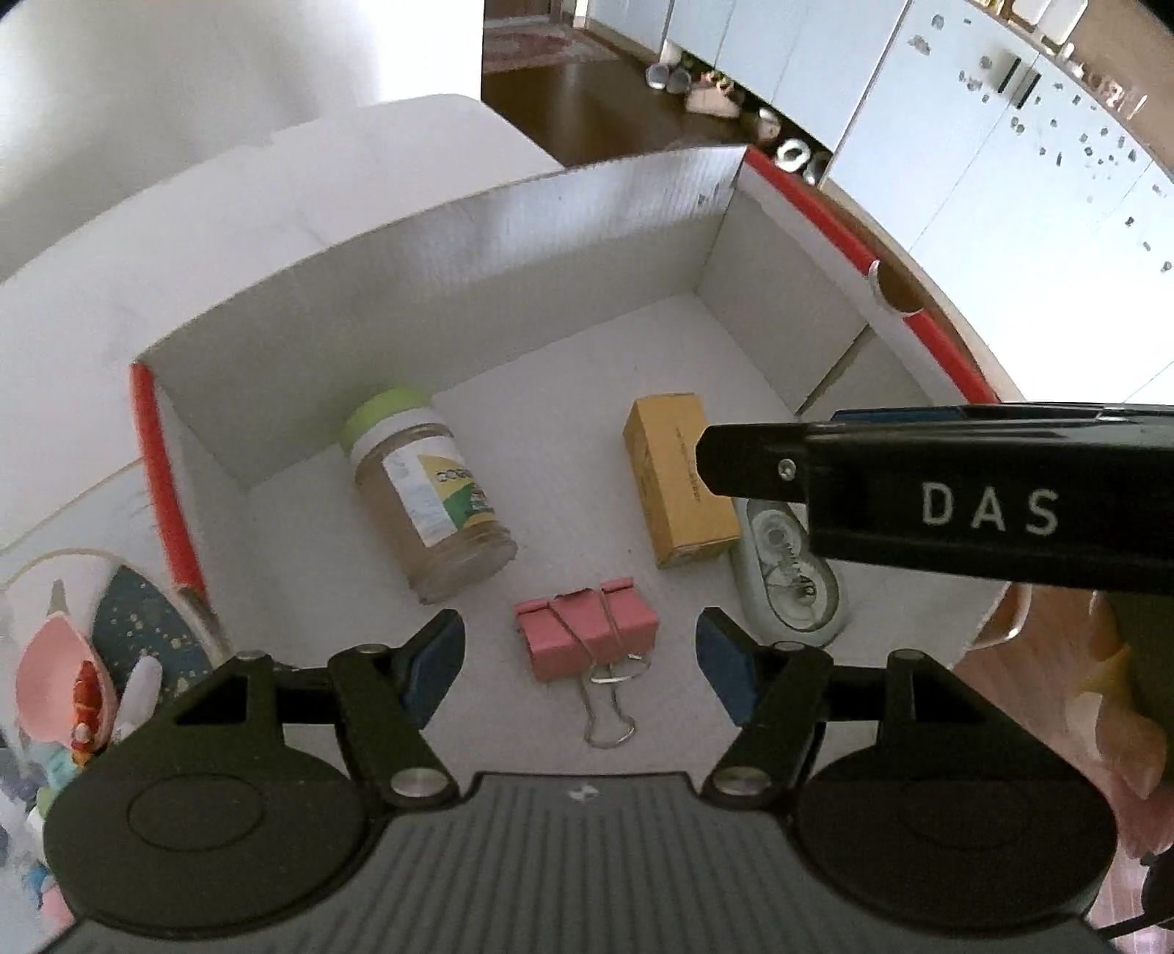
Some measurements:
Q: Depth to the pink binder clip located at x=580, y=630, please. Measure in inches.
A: 8.1
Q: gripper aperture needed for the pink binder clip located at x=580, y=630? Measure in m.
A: 0.032
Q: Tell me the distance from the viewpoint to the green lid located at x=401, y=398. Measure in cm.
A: 21.4
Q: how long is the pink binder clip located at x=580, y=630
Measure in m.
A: 0.051
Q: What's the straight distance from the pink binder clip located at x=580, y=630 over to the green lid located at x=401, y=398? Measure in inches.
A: 4.6
